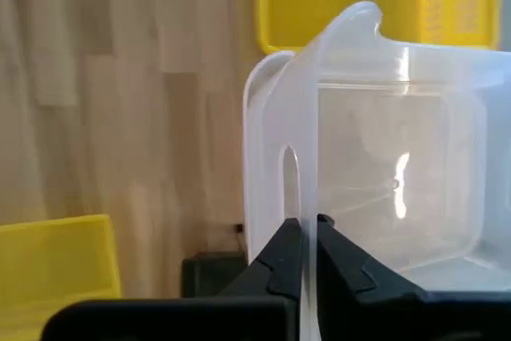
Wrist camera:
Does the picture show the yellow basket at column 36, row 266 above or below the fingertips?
below
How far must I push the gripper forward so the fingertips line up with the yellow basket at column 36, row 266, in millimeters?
~189 mm
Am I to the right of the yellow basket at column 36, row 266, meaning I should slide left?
yes
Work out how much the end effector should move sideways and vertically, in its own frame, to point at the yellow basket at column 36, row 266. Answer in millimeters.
268 mm left / 154 mm down
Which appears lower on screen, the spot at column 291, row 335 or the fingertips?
the spot at column 291, row 335
